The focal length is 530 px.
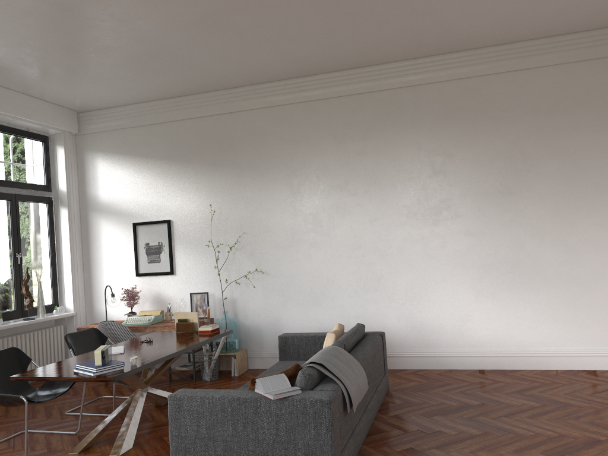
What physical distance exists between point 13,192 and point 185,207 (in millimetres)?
2368

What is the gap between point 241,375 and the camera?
7.06m

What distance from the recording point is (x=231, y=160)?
24.7 feet

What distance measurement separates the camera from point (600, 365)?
20.3 ft

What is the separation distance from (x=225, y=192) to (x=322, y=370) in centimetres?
423

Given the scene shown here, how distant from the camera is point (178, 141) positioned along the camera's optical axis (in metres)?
7.78

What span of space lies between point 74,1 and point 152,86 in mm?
2484

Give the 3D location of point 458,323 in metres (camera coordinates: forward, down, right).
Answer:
(6.66, 1.07, 1.95)

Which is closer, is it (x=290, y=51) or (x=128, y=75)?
(x=290, y=51)

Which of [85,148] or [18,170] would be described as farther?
[85,148]

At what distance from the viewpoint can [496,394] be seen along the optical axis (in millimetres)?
5479

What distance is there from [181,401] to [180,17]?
3637 millimetres

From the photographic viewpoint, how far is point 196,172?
7.70 m

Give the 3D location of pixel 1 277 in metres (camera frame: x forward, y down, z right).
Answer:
(7.13, 0.52, -4.09)

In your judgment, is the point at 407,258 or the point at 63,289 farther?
the point at 63,289

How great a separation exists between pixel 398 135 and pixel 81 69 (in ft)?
13.2

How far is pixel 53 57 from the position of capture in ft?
19.6

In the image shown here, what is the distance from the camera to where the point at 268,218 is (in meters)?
7.38

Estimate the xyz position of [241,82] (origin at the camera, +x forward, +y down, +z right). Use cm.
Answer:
(728, -217, -86)

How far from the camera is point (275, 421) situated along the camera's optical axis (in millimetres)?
3604

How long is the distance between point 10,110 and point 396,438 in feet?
20.5

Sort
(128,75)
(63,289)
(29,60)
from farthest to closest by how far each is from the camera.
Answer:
(63,289), (128,75), (29,60)

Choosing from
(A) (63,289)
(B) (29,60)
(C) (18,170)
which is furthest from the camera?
(A) (63,289)
